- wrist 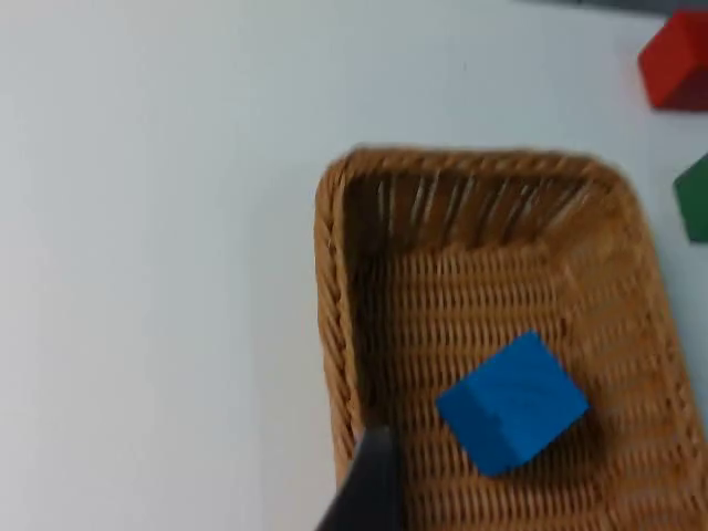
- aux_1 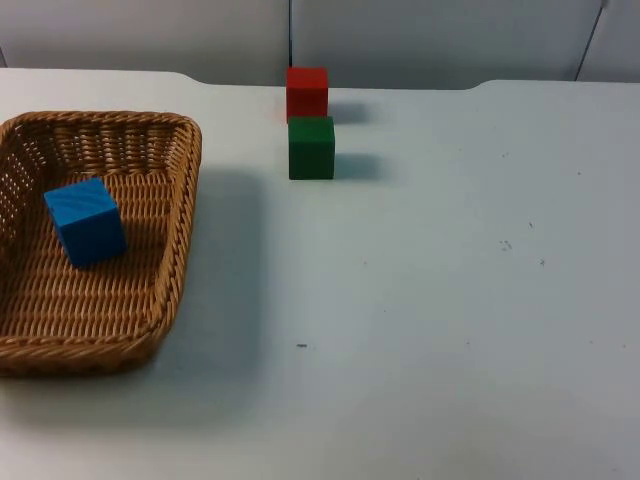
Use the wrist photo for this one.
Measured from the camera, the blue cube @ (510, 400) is 34.5 centimetres away.
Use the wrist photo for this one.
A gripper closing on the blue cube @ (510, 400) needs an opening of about 7.1 centimetres.
